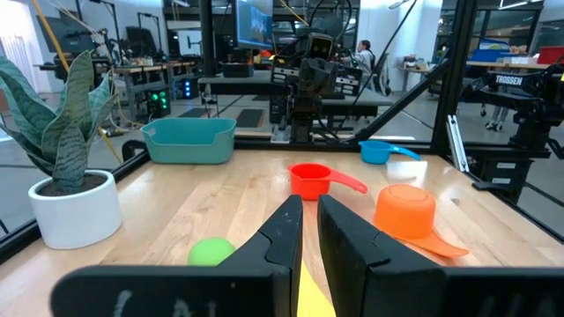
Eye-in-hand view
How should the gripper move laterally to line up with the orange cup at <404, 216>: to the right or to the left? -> right
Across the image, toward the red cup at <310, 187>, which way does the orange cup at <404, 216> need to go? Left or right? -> left
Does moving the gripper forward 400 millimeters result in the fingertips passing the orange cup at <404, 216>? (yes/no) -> yes
